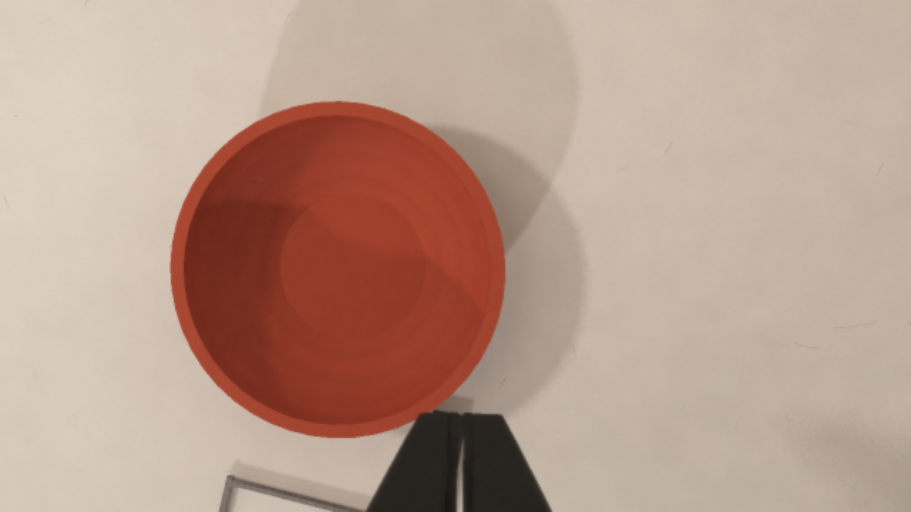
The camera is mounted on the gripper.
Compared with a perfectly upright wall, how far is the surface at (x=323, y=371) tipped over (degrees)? 58
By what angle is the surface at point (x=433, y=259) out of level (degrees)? 25
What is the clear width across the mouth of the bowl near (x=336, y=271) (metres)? 0.105
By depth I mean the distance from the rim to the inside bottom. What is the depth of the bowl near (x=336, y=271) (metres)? 0.026
